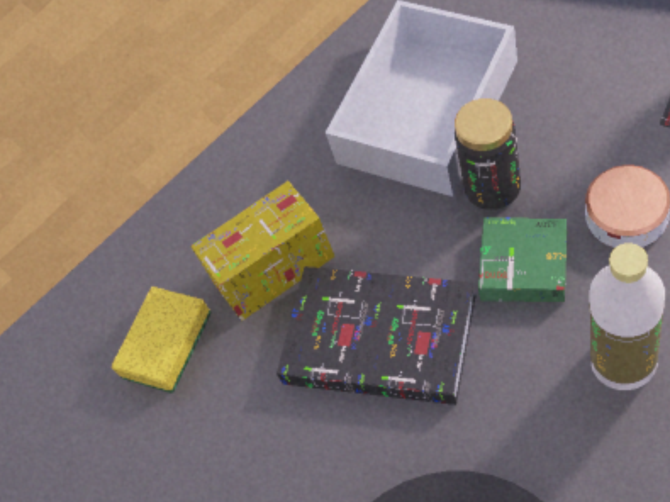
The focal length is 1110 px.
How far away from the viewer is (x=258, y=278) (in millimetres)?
1124

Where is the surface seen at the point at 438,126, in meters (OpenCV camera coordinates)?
(0.116, -0.139, 1.232)

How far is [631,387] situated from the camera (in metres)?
1.03

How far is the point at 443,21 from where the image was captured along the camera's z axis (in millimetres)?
1249

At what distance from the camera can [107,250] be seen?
1.24 m

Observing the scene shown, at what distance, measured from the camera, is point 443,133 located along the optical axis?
4.023ft

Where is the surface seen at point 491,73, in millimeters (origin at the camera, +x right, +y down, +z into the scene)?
(168, -191, 1185)

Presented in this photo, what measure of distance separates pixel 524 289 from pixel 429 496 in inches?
8.84

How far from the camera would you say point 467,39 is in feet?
4.13

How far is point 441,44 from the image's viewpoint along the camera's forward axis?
1289 mm

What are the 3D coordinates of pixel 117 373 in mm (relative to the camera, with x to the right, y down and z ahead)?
(-220, 125, 1144)

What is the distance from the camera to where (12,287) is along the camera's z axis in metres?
2.24

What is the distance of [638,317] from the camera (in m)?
0.92
